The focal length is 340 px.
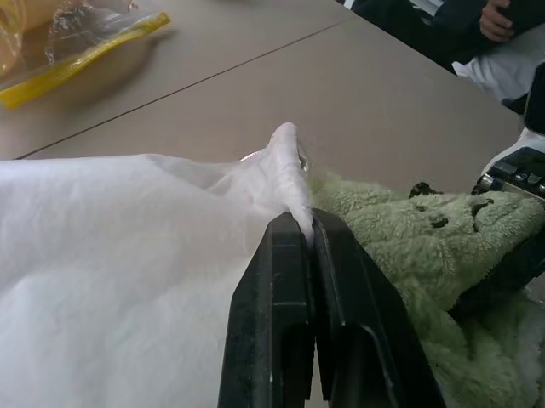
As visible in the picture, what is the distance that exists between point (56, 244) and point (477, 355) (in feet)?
0.46

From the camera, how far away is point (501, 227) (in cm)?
10.9

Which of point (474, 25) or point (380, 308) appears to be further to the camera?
point (474, 25)

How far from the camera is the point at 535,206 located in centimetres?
12.1

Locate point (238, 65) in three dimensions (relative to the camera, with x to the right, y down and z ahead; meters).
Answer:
(-0.032, -0.133, 0.319)

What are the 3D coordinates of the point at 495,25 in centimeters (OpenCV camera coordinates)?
(53.2, -43.1, 79.2)

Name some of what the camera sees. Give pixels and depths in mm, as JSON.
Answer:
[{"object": "thin white bag", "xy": [102, 256], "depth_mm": 110}]

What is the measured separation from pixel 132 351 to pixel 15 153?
14.0 centimetres

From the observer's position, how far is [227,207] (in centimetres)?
12.9

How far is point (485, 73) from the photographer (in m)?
0.88

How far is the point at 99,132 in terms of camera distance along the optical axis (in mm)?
209

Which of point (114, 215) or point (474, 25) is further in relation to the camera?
point (474, 25)

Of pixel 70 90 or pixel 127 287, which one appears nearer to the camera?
pixel 127 287

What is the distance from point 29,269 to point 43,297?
0.01m

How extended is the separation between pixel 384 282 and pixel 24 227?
11.3 centimetres

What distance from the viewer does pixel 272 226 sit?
8.2cm

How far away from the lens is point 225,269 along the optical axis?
11.3 centimetres

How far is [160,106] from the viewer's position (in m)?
0.25
